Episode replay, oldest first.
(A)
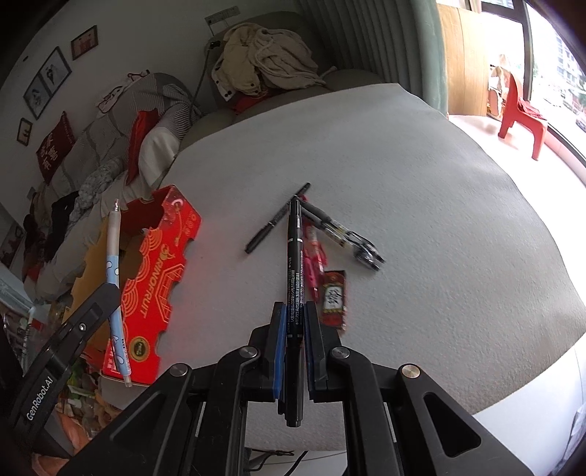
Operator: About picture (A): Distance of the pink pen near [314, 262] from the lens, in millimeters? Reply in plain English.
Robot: 251 millimeters.
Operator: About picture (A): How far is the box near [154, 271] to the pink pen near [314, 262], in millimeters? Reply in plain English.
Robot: Close to 212 millimeters.
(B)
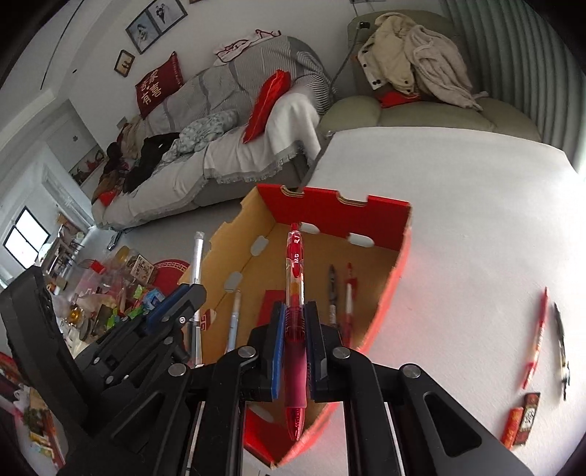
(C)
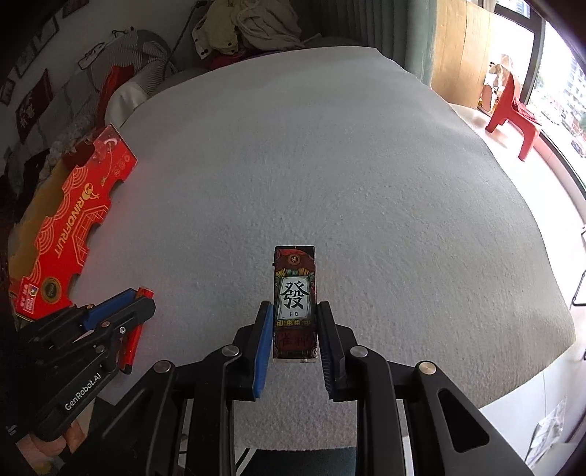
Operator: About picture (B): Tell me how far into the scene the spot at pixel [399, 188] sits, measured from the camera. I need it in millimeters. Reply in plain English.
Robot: Depth: 365 millimeters.
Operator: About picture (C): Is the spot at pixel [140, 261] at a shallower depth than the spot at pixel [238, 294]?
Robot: No
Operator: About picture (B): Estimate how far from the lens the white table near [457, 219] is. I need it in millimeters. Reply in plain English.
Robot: About 282 millimeters from the camera.
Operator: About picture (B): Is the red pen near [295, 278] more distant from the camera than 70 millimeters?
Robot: Yes
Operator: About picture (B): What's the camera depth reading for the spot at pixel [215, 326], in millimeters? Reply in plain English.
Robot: Its depth is about 323 millimeters.
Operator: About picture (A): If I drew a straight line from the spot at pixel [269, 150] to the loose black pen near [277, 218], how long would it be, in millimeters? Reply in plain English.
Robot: Looks like 214 millimeters.
